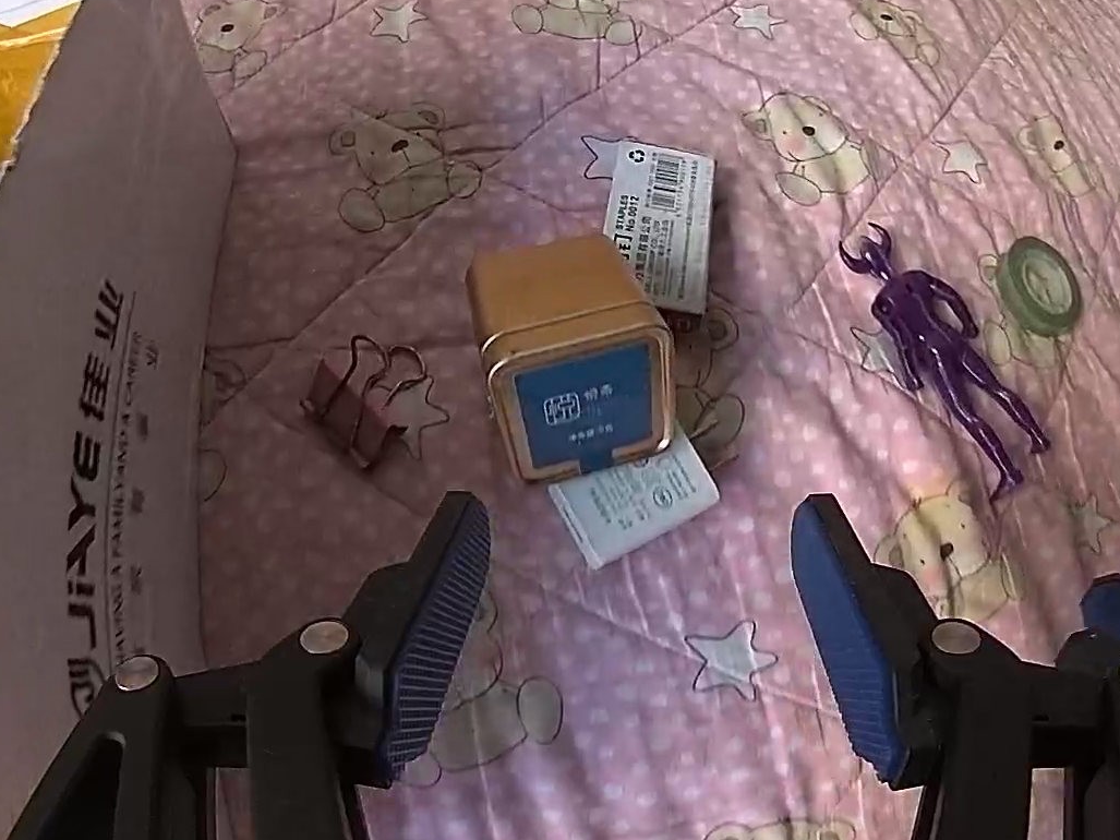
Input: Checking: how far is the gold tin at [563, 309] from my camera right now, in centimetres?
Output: 17 centimetres from the camera.
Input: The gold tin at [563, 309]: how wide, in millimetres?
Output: 46 millimetres
